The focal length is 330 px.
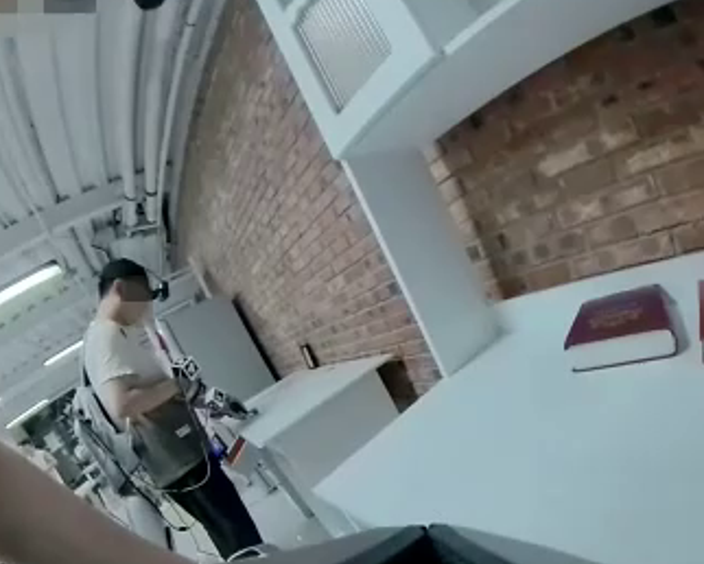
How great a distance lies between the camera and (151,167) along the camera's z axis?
234.0cm

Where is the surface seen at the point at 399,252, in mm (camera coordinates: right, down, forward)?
(93, -61, 673)

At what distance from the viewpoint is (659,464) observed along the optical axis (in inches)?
7.31

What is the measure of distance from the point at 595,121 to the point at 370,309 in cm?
97.1

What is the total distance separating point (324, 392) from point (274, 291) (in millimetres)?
919

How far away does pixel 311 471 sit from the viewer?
38.64 inches

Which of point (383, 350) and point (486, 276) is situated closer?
point (486, 276)

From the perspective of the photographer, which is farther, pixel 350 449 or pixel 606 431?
pixel 350 449

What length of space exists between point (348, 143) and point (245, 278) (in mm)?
1799

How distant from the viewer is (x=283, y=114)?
1.315 metres

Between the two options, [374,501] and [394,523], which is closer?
[394,523]

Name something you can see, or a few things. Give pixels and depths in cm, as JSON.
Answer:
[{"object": "brick wall", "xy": [643, 158], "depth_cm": 46.8}]

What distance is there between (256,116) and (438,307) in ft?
4.136

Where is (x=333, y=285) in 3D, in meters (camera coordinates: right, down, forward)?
(-0.080, 0.012, 1.453)

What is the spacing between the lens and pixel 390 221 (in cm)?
68.2

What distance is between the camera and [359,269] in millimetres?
1274

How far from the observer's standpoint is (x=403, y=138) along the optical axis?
0.692 meters

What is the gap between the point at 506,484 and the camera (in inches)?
11.10
